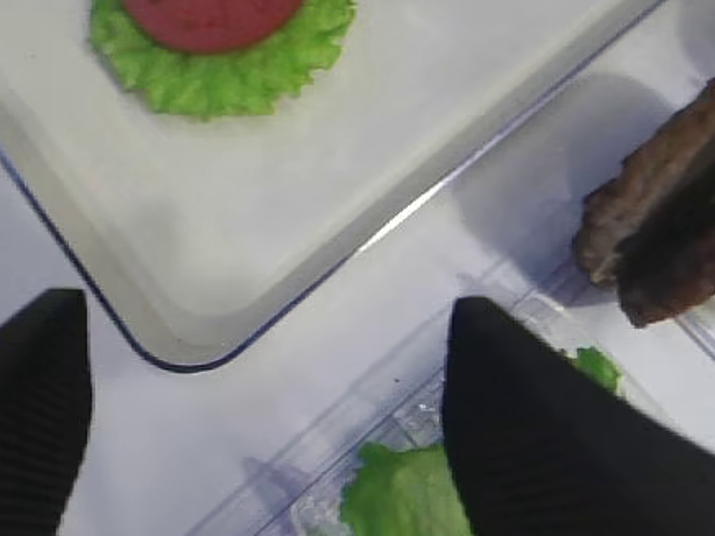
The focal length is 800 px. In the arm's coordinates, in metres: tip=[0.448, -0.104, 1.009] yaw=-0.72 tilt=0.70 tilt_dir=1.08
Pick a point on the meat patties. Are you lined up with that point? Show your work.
Meat patties: pixel (701, 196)
Going straight down, the gripper lands at: (369, 387)
Gap right in the picture ≈ 0.109 m
Gap up in the picture ≈ 0.056 m
Picture right, in the arm's axes = (cos(yaw), sin(yaw)) = (cos(-0.72), sin(-0.72)) = (0.752, -0.659)
Picture up, in the arm's axes = (-sin(yaw), cos(yaw)) = (0.659, 0.752)
Move = gap right × picture right + gap up × picture up = 0.109 × (0.752, -0.659) + 0.056 × (0.659, 0.752) = (0.119, -0.030) m
New position = tip + move = (0.448, -0.104) + (0.119, -0.030) = (0.567, -0.134) m
Length of the move = √(0.119² + (-0.030)²) = 0.123 m
Lined up (within 0.02 m)? 0.123 ≥ 0.02, so no
